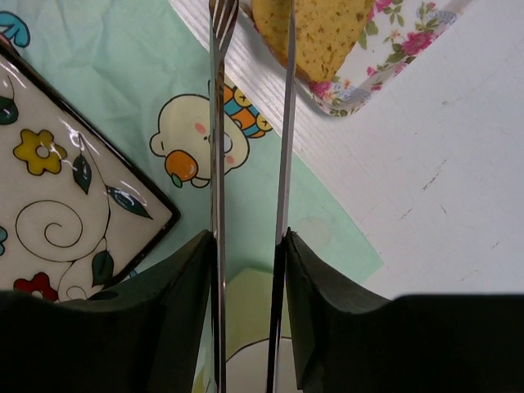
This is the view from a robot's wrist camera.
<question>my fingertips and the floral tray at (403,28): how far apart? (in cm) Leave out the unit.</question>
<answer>21.7</answer>
